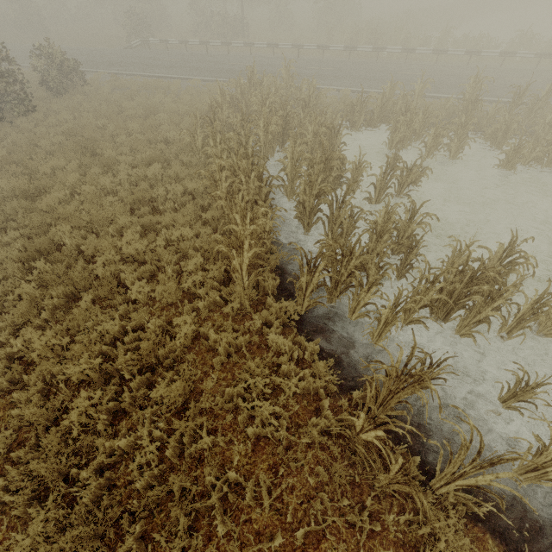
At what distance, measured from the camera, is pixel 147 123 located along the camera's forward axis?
12.0m

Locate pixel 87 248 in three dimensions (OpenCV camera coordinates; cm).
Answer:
(-485, -70, 711)

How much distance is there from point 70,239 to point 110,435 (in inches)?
203

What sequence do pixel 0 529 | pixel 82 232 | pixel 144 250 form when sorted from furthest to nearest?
pixel 82 232 > pixel 144 250 > pixel 0 529

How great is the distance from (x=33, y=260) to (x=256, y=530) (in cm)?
742

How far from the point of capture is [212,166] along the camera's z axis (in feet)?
25.7

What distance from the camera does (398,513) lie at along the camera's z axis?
3.67 meters

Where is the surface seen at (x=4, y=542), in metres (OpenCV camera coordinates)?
(-3.51, 3.45, 3.57)

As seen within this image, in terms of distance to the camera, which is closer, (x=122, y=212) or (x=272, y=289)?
(x=272, y=289)

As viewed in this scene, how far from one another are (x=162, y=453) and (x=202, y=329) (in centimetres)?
207

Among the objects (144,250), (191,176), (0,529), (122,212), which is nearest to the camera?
(0,529)

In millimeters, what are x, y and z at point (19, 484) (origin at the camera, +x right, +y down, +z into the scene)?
(-3501, 2842, 3766)

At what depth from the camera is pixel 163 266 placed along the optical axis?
262 inches

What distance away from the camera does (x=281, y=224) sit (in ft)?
26.5

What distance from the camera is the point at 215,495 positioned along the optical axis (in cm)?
363

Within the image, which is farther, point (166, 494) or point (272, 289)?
point (272, 289)

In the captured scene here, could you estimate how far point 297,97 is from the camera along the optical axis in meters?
11.7

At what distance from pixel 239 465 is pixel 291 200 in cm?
715

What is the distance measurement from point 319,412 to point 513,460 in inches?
97.7

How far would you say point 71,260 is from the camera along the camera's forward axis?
6.53m
